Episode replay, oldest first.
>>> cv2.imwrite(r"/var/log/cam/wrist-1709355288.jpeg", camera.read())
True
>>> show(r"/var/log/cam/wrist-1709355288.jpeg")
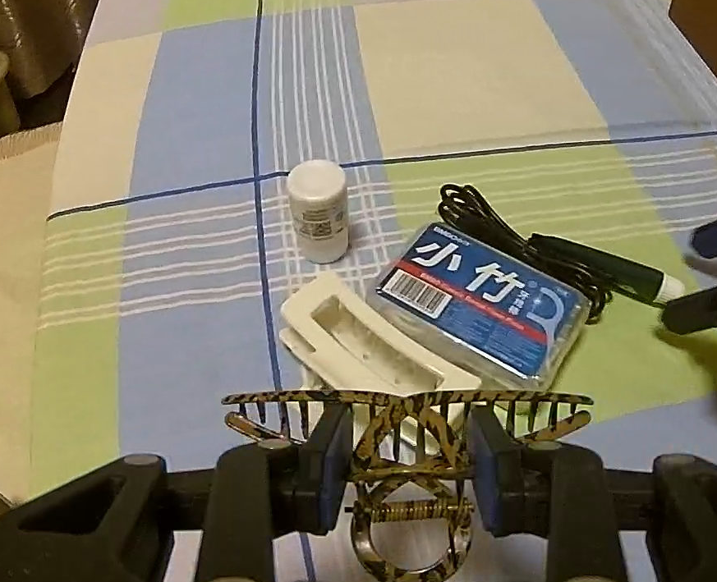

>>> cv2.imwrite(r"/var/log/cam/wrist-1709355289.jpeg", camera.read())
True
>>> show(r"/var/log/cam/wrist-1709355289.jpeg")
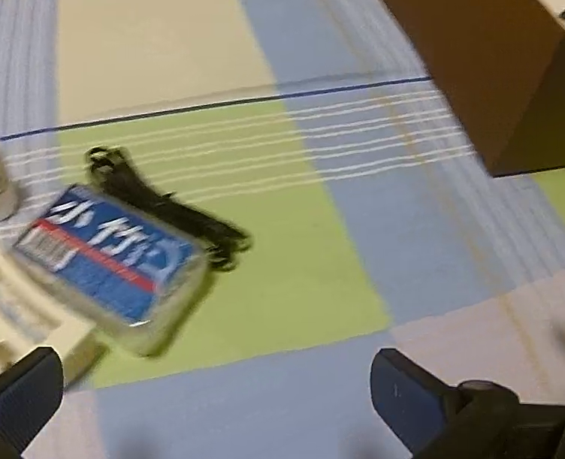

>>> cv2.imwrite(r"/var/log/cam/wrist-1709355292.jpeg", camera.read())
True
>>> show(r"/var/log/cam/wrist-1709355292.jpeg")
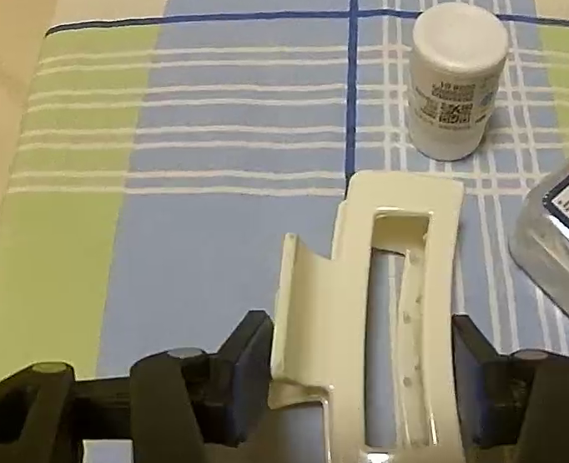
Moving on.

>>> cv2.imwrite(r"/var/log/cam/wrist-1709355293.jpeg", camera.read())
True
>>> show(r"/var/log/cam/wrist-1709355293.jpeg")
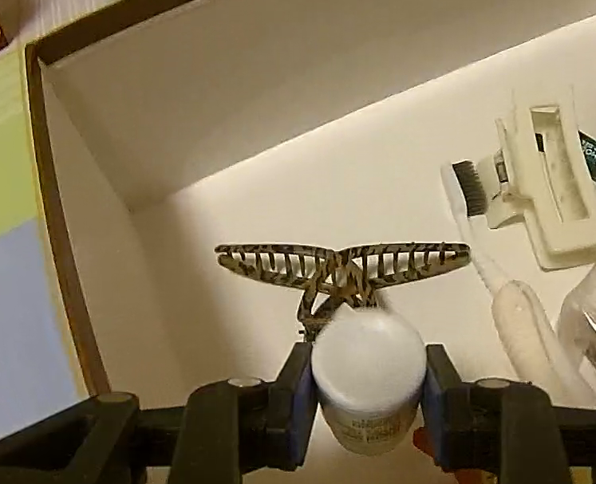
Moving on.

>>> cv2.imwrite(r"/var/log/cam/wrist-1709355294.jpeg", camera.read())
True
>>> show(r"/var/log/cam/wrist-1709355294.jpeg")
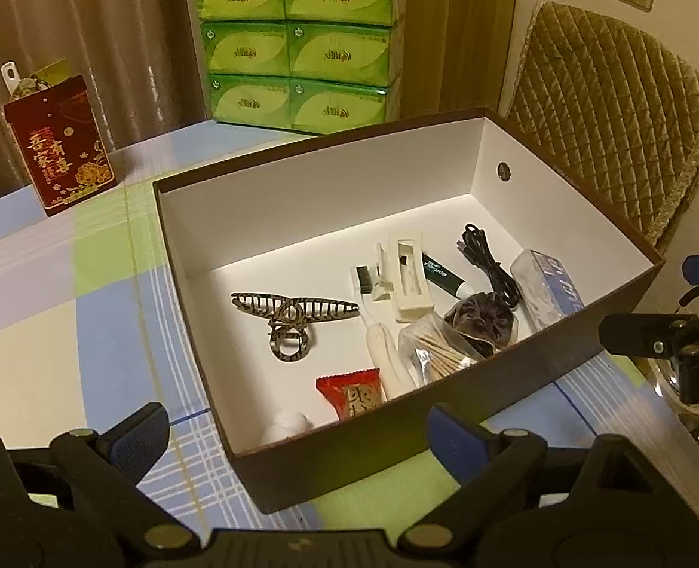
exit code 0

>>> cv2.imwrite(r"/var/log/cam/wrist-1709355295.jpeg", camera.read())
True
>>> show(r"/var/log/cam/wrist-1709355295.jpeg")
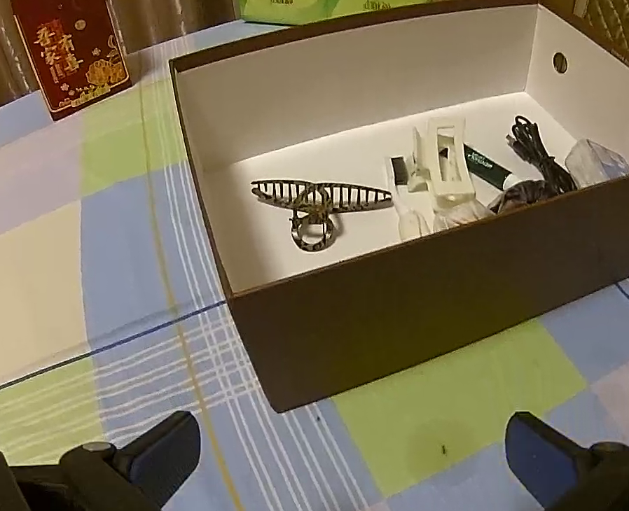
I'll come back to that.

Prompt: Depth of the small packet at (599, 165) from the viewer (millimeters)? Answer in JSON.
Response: {"answer_mm": 349}

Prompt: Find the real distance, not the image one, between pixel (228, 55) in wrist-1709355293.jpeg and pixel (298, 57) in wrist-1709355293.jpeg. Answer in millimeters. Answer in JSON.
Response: {"answer_mm": 35}

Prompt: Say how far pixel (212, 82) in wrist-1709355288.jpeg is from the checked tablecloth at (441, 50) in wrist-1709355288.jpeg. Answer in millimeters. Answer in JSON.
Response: {"answer_mm": 156}

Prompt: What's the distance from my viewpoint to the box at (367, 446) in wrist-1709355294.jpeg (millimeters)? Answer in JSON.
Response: {"answer_mm": 239}

